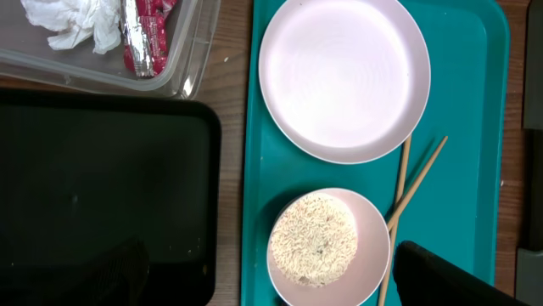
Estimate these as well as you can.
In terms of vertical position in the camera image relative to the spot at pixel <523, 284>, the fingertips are further up.
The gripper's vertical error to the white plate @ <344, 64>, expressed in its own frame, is 2.8 centimeters up.
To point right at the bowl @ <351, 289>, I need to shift 7.9 centimeters right and 16.7 centimeters down.
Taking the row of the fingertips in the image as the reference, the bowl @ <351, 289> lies below it.
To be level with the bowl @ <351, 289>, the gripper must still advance 11.4 centimeters.
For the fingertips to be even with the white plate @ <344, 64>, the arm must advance 23.6 centimeters.
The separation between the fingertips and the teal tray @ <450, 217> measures 32.1 centimeters.
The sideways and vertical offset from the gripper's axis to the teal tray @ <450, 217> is 21.5 centimeters right and 14.2 centimeters down.
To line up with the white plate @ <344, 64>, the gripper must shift right.
